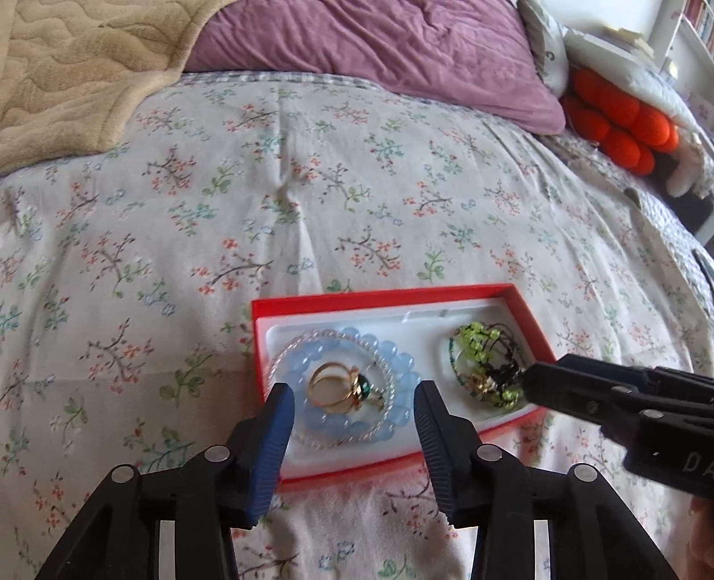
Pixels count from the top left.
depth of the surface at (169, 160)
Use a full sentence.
The distance from the camera to the surface at (169, 160) is 274 mm.

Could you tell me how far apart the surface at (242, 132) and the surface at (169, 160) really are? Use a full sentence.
A straight line from the surface at (242, 132) to the surface at (169, 160) would be 84 mm long.

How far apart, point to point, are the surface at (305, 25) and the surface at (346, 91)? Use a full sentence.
Measured in 3D, the distance from the surface at (305, 25) to the surface at (346, 91) is 192 mm.

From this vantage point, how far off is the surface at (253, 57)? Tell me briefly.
The surface at (253, 57) is at a depth of 419 mm.

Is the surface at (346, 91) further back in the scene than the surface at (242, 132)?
yes

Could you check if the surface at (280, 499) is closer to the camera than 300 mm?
yes

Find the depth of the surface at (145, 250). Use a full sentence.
The surface at (145, 250) appears at a camera distance of 222 mm.

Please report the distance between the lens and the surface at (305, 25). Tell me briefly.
The depth of the surface at (305, 25) is 406 mm.

